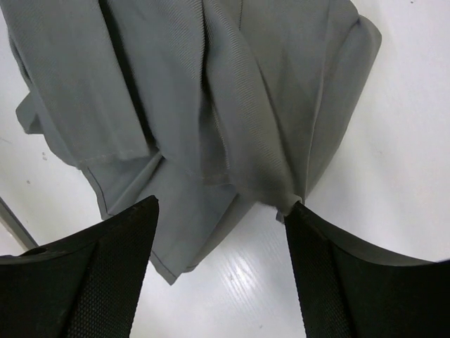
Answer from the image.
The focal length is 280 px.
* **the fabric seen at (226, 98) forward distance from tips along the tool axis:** 3.9 cm
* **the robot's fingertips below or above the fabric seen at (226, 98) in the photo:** below
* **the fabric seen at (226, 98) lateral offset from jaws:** right 0.3 cm
